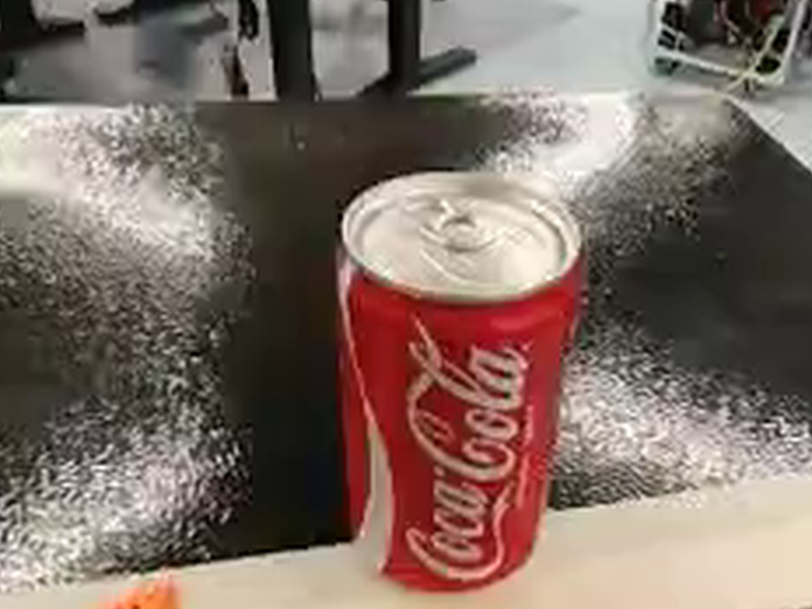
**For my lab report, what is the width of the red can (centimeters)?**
5.5 cm

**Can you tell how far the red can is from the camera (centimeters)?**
18.8 cm

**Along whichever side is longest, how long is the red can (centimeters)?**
11.3 cm

